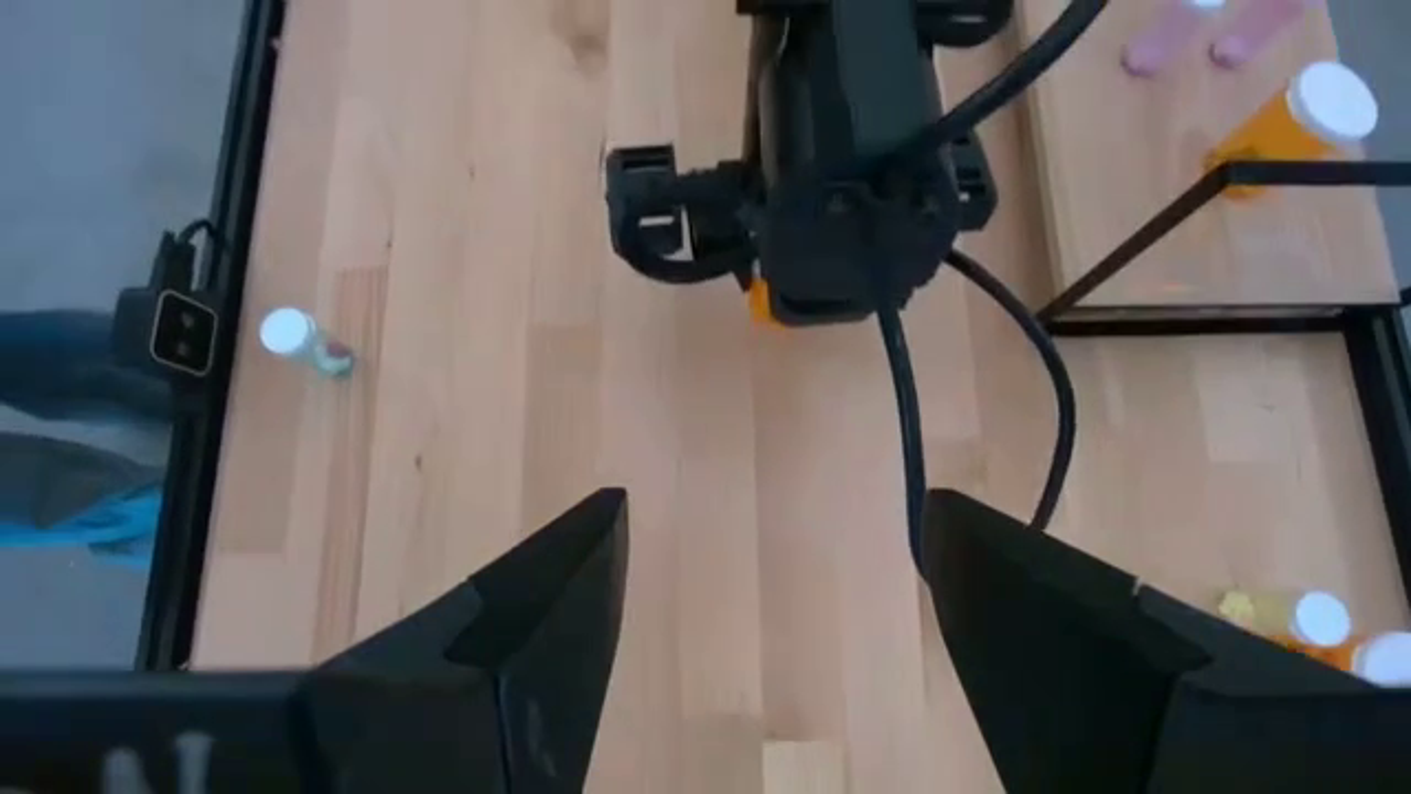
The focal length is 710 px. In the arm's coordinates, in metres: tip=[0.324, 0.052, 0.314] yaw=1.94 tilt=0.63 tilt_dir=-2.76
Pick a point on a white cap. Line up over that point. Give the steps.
White cap: pixel (1330, 95)
Going straight down, the gripper lands at: (730, 569)
Offset right in the image ≈ 0.312 m
Offset up in the image ≈ 0.233 m
Image right, in the arm's axes = (cos(yaw), sin(yaw)) = (cos(1.94), sin(1.94)) = (-0.361, 0.933)
Image up, in the arm's axes = (-sin(yaw), cos(yaw)) = (-0.933, -0.361)
Move = offset right * image right + offset up * image up = 0.312 * (-0.361, 0.933) + 0.233 * (-0.933, -0.361) = (-0.330, 0.207) m
Target = tip + move = (0.324, 0.052) + (-0.330, 0.207) = (-0.006, 0.259) m
Distance to move = sqrt((-0.330)^2 + 0.207^2) = 0.390 m
Lined up to begin with (within 0.02 m)? 0.390 >= 0.02, so no
